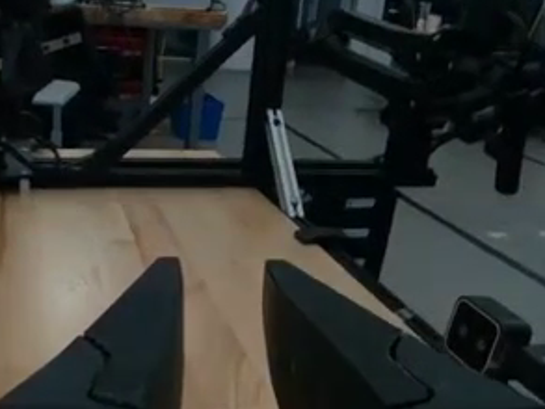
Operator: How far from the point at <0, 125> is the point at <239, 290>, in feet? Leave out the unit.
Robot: 1.3
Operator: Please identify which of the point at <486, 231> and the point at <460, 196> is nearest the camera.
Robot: point at <486, 231>
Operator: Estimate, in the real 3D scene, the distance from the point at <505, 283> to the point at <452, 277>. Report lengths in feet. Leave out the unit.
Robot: 0.8
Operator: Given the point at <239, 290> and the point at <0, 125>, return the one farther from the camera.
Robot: point at <0, 125>
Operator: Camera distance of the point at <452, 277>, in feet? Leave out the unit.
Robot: 9.3
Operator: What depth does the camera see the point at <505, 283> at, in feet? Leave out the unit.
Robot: 9.4
